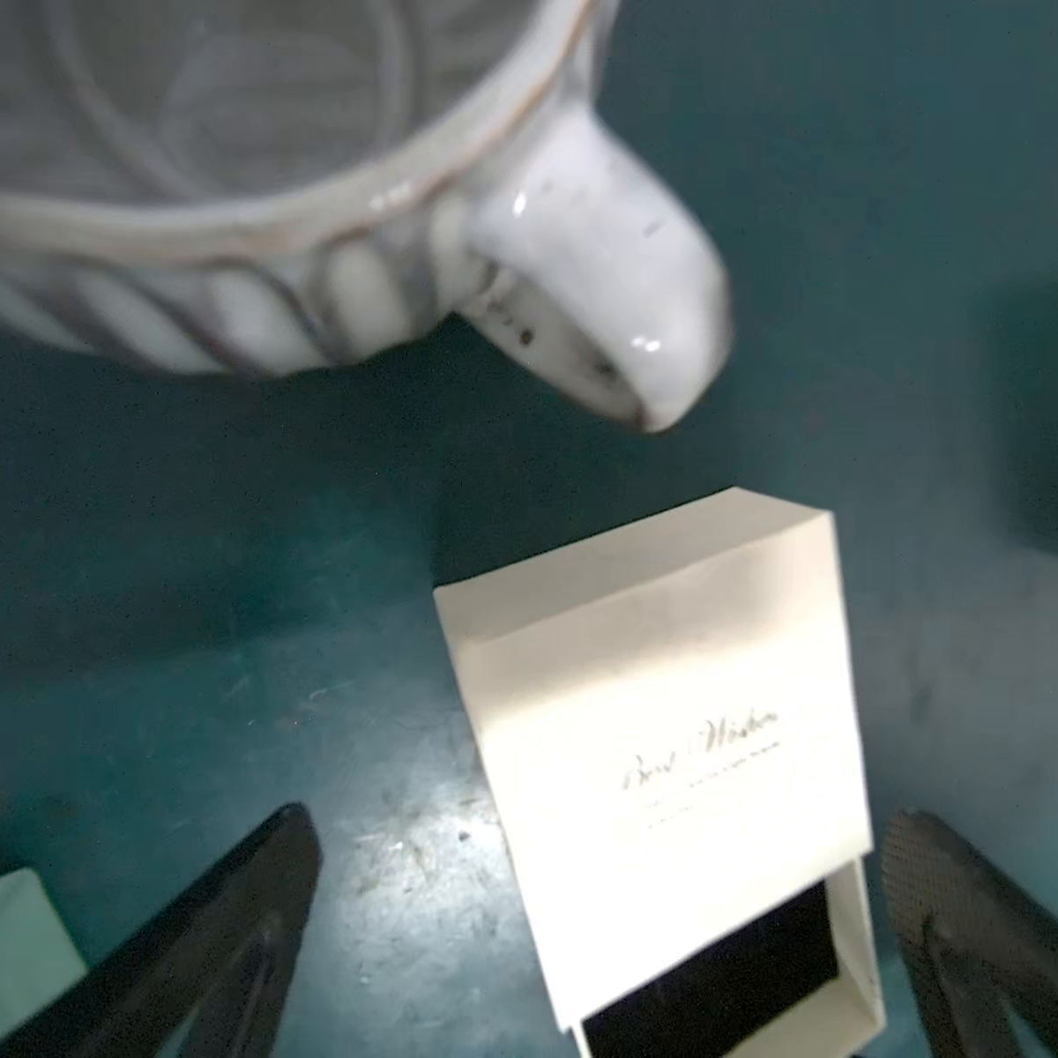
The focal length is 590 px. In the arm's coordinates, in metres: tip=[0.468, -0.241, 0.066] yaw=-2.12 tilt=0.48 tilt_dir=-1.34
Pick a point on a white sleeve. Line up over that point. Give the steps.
White sleeve: at (663, 732)
Where the gripper would land: (587, 810)
Gap right in the image ≈ 0.014 m
Gap up in the image ≈ 0.011 m
Image right, in the arm's axes = (cos(yaw), sin(yaw)) = (cos(-2.12), sin(-2.12)) = (-0.522, -0.853)
Image up, in the arm's axes = (-sin(yaw), cos(yaw)) = (0.853, -0.522)
Move = gap right × image right + gap up × image up = 0.014 × (-0.522, -0.853) + 0.011 × (0.853, -0.522) = (0.002, -0.018) m
Goal = tip + move = (0.468, -0.241) + (0.002, -0.018) = (0.470, -0.259) m
Distance to move = √(0.002² + (-0.018)²) = 0.018 m
Lined up to begin with (within 0.02 m)? 0.018 < 0.02, so yes
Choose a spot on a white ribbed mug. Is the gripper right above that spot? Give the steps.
White ribbed mug: at (225, 228)
Where the gripper would land: (587, 810)
Gap right in the image ≈ -0.041 m
Gap up in the image ≈ 0.078 m
Image right, in the arm's axes = (cos(yaw), sin(yaw)) = (cos(-2.12), sin(-2.12)) = (-0.522, -0.853)
Image up, in the arm's axes = (-sin(yaw), cos(yaw)) = (0.853, -0.522)
Move = gap right × image right + gap up × image up = -0.041 × (-0.522, -0.853) + 0.078 × (0.853, -0.522) = (0.088, -0.006) m
Goal = tip + move = (0.468, -0.241) + (0.088, -0.006) = (0.556, -0.247) m
Distance to move = √(0.088² + (-0.006)²) = 0.088 m
Lined up (within 0.02 m)? 0.088 ≥ 0.02, so no
